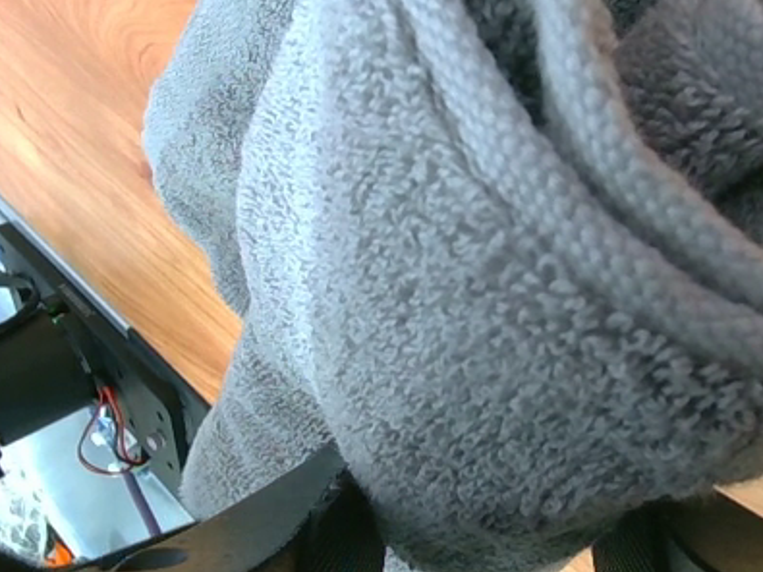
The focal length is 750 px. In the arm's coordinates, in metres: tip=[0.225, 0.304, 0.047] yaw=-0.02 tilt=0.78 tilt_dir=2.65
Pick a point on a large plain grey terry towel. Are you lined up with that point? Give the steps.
Large plain grey terry towel: pixel (595, 180)
Going straight down, the gripper lands at: (595, 348)
Offset right in the image: about 0.040 m
Offset up in the image: about 0.068 m
Image right, in the arm's axes = (cos(yaw), sin(yaw)) = (cos(-0.02), sin(-0.02)) = (1.000, -0.020)
Image up, in the arm's axes = (-sin(yaw), cos(yaw)) = (0.020, 1.000)
Move = offset right * image right + offset up * image up = 0.040 * (1.000, -0.020) + 0.068 * (0.020, 1.000) = (0.041, 0.067) m
New position = tip + move = (0.225, 0.304) + (0.041, 0.067) = (0.266, 0.371) m
Length of the move = sqrt(0.041^2 + 0.067^2) = 0.079 m
Lined up (within 0.02 m)? 0.079 >= 0.02, so no
